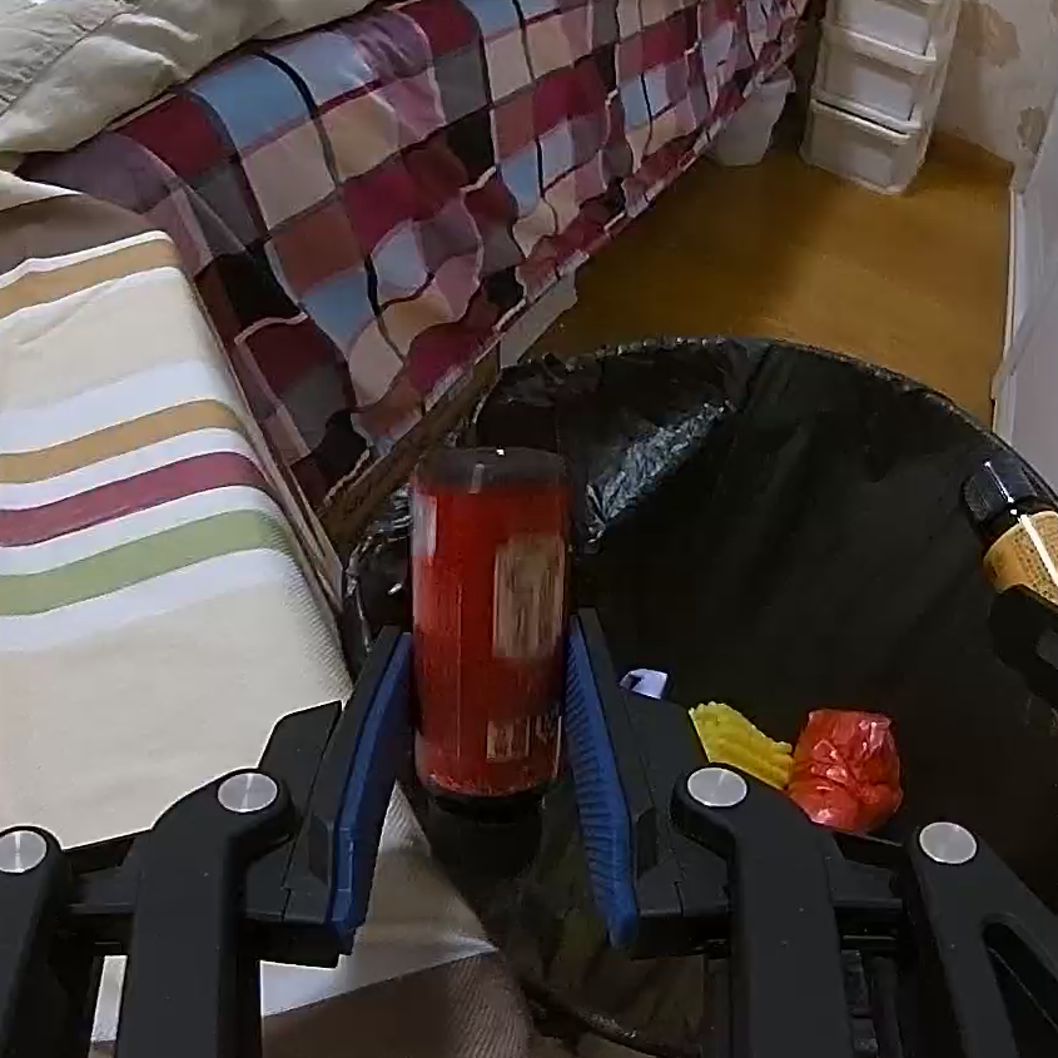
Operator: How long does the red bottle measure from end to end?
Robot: 2.1in or so.
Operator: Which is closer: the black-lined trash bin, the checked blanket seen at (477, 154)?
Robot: The black-lined trash bin, I think.
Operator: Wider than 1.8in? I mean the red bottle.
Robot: No
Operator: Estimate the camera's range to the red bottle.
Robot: Looks like 4.3in.
